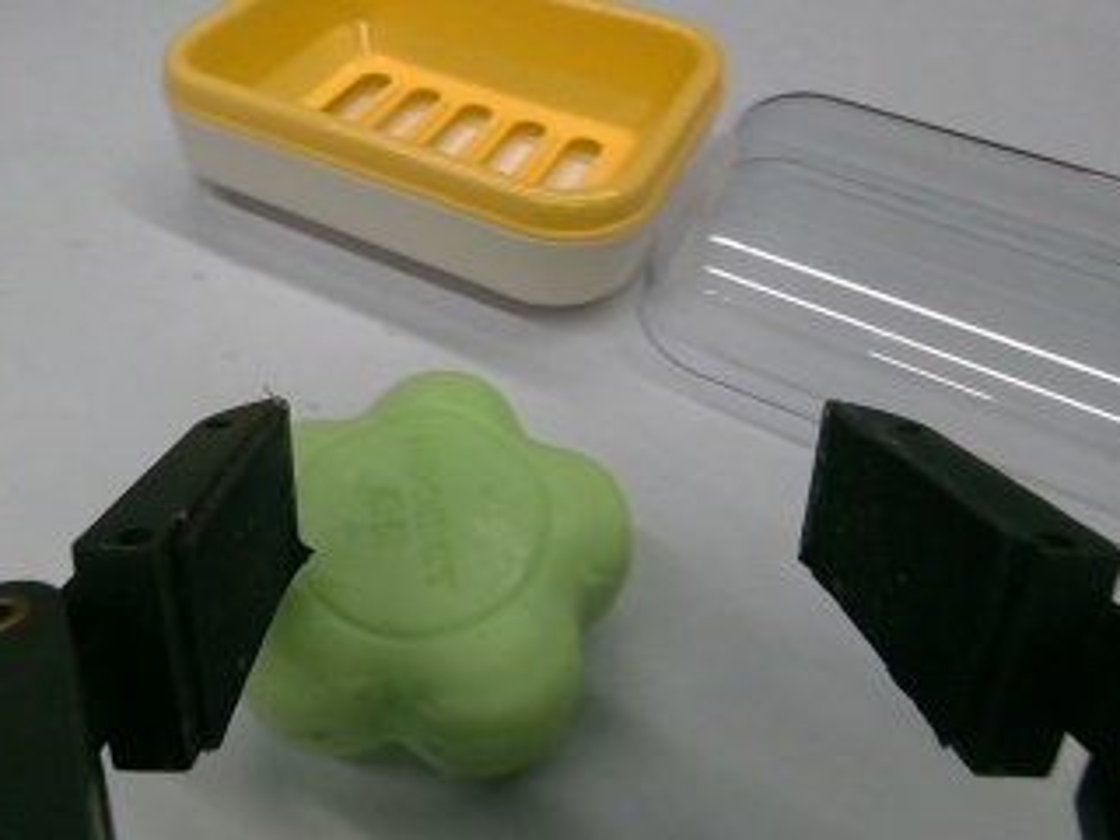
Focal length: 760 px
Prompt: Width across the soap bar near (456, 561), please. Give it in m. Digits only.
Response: 0.045

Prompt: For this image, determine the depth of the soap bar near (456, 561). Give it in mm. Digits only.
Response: 107

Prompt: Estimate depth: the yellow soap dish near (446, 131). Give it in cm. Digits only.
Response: 22.3

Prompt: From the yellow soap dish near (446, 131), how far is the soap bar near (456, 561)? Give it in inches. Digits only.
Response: 6.1

